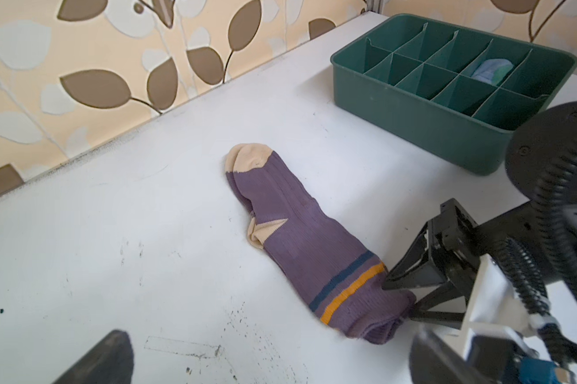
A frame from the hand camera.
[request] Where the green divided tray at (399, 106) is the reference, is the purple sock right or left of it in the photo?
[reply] Left.
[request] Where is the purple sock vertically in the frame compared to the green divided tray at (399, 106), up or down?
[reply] Down.
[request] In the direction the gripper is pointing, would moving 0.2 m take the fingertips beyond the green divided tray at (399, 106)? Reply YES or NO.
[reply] NO.
